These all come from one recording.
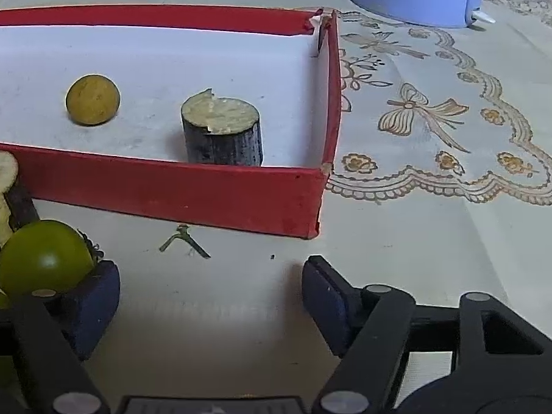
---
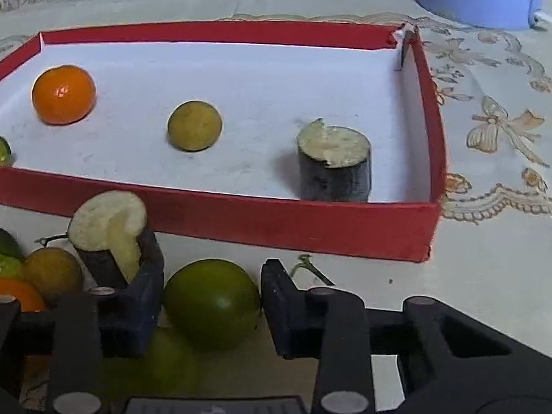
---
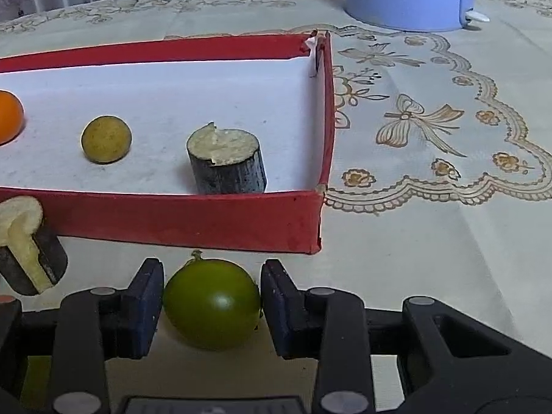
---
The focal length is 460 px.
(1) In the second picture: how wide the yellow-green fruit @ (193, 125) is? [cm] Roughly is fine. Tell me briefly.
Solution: My estimate is 3 centimeters.
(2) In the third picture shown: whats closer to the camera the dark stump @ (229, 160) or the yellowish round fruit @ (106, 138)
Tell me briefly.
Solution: That would be the dark stump.
